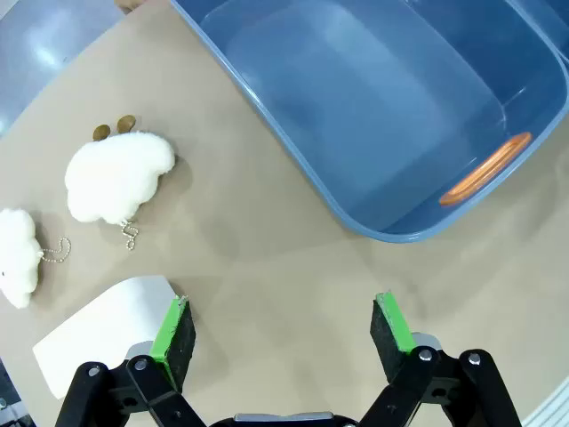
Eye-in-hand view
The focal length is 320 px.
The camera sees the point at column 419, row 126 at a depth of 23.2 centimetres.
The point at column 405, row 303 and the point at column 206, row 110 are 22.8 centimetres apart.
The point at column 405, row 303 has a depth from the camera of 22.9 centimetres.
